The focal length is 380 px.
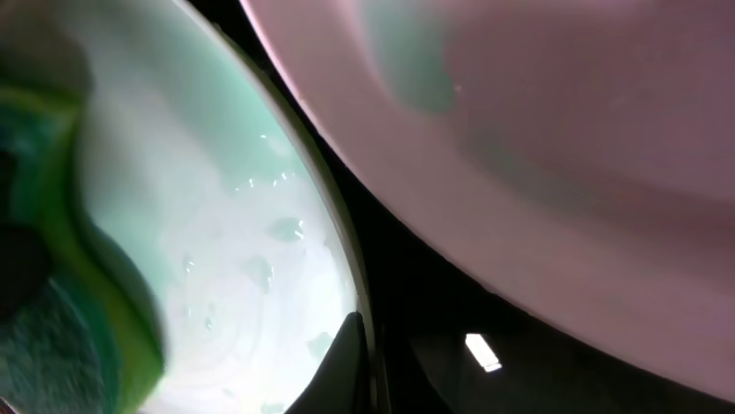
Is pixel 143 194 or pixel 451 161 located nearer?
pixel 451 161

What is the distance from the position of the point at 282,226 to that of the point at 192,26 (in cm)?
5.2

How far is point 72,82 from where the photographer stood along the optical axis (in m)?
0.106

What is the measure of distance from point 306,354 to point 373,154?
0.065m

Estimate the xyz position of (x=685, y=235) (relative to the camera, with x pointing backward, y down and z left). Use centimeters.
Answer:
(-6.6, 0.5, -5.7)

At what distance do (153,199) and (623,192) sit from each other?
0.117 meters

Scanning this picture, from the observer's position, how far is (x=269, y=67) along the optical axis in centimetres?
8.5

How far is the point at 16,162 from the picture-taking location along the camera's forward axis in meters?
0.106

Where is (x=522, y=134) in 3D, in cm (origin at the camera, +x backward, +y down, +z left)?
(-7.0, -1.4, -2.9)

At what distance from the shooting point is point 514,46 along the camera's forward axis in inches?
2.62

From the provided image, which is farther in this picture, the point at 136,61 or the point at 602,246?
the point at 136,61

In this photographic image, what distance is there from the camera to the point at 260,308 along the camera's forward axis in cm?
10.9

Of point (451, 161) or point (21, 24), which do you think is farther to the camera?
point (21, 24)

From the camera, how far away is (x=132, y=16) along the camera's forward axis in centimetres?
9.1

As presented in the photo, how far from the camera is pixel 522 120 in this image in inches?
2.73

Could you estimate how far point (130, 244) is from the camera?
11.8cm

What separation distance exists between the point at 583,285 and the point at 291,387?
0.280 ft

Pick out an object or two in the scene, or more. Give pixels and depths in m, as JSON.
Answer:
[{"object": "sponge", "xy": [46, 345], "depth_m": 0.118}, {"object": "white plate", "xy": [554, 137], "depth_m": 0.068}]
